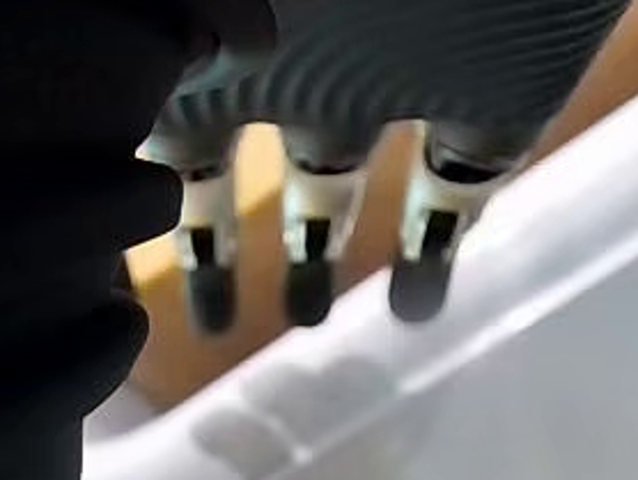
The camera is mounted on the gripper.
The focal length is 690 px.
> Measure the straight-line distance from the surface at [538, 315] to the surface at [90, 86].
170 mm
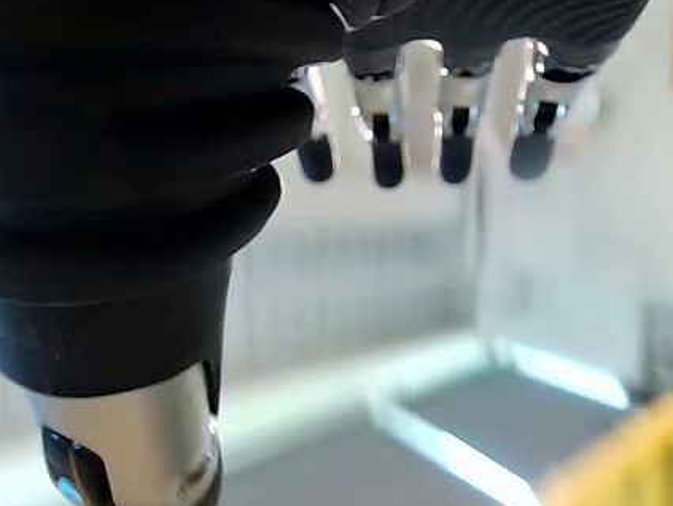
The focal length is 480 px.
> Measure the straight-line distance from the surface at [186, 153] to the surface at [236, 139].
8 mm
